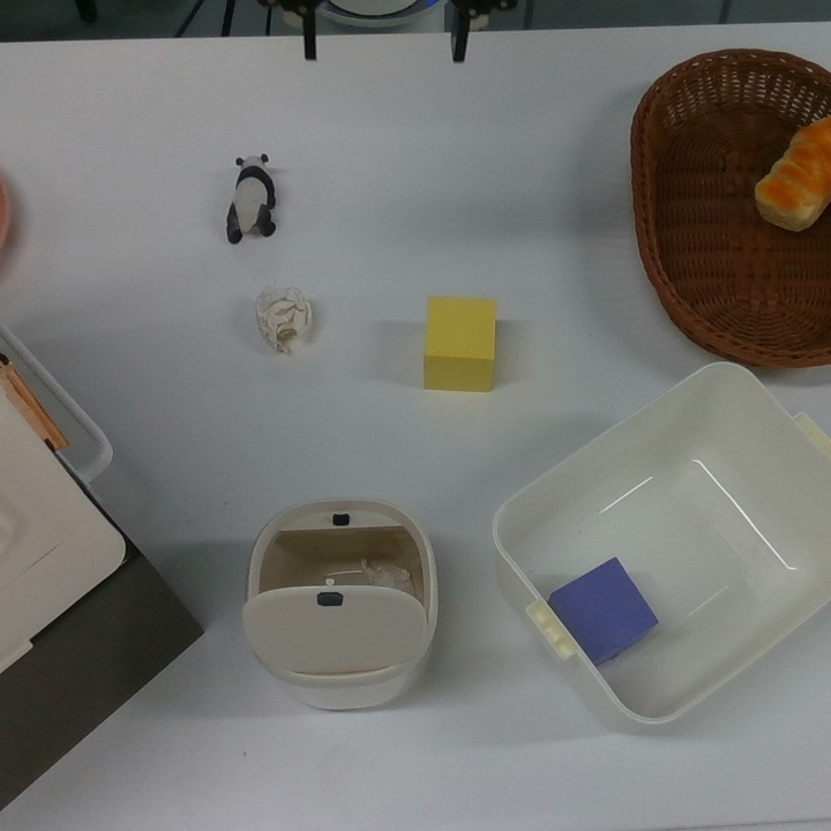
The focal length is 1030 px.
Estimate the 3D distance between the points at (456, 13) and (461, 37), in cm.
1.4
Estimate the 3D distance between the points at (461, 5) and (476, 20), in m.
0.020
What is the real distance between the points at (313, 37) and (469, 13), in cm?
9.5
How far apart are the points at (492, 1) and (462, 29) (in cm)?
2.8
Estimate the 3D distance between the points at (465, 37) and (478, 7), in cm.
2.5
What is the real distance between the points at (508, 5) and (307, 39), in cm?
12.3
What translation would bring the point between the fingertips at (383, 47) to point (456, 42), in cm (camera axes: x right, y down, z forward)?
4.6, 0.2, -1.5
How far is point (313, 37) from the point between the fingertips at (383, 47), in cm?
4.9
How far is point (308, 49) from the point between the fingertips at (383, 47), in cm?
4.9
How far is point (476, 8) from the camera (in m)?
0.610
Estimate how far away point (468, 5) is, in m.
0.607
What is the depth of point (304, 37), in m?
0.628
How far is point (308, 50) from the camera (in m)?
0.633
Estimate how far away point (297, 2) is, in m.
0.597
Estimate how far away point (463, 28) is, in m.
0.624
